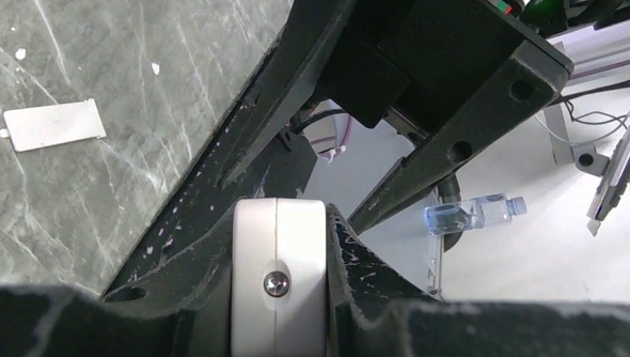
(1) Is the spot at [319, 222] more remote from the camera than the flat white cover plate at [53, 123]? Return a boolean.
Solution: false
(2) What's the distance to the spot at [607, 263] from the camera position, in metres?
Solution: around 1.128 metres
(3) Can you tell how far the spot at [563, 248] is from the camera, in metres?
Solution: around 1.128 metres
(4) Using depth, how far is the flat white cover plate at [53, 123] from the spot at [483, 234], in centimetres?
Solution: around 104.7 centimetres
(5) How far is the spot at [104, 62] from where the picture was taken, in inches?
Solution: around 12.6 inches
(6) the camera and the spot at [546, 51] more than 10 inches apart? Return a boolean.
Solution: false
